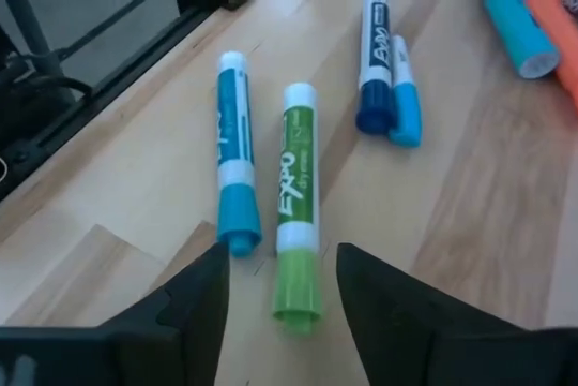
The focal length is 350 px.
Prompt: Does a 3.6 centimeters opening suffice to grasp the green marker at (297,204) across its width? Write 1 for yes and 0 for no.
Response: 1

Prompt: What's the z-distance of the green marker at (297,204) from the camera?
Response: The green marker at (297,204) sits about 138 millimeters away.

